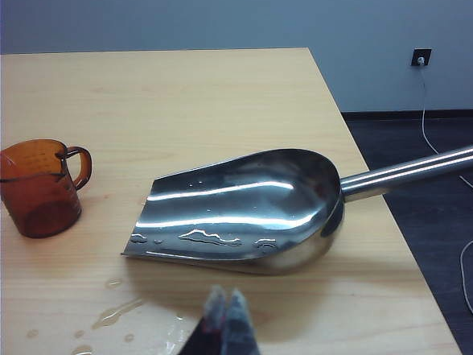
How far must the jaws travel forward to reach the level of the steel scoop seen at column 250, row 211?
Roughly 17.0 cm.
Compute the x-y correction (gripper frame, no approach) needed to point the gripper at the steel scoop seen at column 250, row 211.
0.4 cm left and 10.9 cm down.
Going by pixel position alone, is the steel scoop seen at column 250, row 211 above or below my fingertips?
Above.
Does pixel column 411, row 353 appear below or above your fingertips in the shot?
Below.
